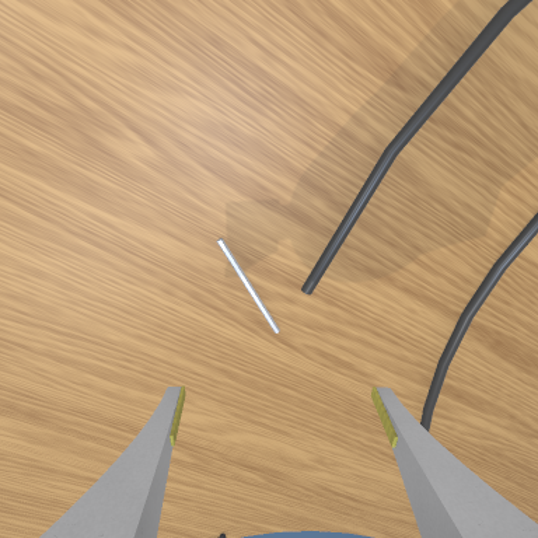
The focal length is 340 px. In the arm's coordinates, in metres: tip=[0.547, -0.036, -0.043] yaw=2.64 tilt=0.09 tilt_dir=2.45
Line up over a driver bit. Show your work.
Driver bit: pixel (247, 285)
Going straight down, the gripper lands at: (260, 309)
Error right in the picture ≈ -0.006 m
Error up in the picture ≈ 0.015 m
Picture right, in the arm's axes = (cos(yaw), sin(yaw)) = (cos(2.64), sin(2.64)) = (-0.877, 0.481)
Picture up, in the arm's axes = (-sin(yaw), cos(yaw)) = (-0.481, -0.877)
Move = error right × picture right + error up × picture up = -0.006 × (-0.877, 0.481) + 0.015 × (-0.481, -0.877) = (-0.002, -0.016) m
New position = tip + move = (0.547, -0.036) + (-0.002, -0.016) = (0.545, -0.052) m
Length of the move = √((-0.002)² + (-0.016)²) = 0.016 m
Lined up before the move (within 0.02 m)? 0.016 < 0.02, so yes
